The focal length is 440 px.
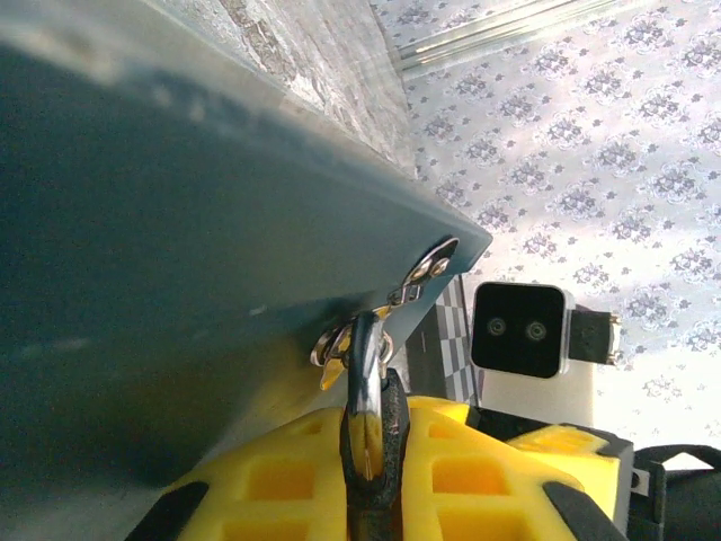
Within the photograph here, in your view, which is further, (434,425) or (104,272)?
(434,425)

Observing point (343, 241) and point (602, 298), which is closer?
point (343, 241)

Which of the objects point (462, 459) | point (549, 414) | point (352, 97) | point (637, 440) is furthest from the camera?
point (637, 440)

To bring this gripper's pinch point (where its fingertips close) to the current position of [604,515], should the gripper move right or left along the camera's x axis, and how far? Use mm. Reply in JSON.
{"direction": "right", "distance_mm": 29}

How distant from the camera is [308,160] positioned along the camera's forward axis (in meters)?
0.060

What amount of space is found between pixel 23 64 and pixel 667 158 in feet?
2.553

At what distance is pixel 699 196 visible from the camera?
621 mm

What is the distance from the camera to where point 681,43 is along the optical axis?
63.9 centimetres

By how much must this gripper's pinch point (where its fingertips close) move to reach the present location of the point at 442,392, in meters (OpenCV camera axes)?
(0.080, 0.095, 0.379)

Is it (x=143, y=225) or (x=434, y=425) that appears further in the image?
(x=434, y=425)

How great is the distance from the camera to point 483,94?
29.29 inches

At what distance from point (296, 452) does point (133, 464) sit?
0.081 feet

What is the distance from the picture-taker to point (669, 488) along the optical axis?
0.211m

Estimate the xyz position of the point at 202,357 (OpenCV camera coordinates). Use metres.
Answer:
(-0.024, 0.013, 0.065)

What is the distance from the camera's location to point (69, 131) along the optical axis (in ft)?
0.122

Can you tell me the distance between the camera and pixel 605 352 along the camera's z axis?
0.606 feet

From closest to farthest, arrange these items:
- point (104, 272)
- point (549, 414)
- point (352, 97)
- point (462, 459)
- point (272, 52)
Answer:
point (104, 272) < point (462, 459) < point (549, 414) < point (272, 52) < point (352, 97)

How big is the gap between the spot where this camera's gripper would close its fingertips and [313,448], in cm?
2.3

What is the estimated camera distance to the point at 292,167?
0.058m

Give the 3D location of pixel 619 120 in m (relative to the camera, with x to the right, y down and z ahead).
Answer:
(0.384, -0.230, 0.665)

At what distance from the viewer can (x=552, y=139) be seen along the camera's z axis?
69.9cm

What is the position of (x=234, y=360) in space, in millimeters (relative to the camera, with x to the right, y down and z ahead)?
(-21, 14, 71)

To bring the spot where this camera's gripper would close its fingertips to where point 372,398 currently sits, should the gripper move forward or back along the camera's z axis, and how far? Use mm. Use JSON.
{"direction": "back", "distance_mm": 21}

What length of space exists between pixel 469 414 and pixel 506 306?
2.09 inches

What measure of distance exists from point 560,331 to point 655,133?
614 millimetres

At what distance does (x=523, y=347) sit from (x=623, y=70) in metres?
0.661

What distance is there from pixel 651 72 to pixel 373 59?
0.428 meters
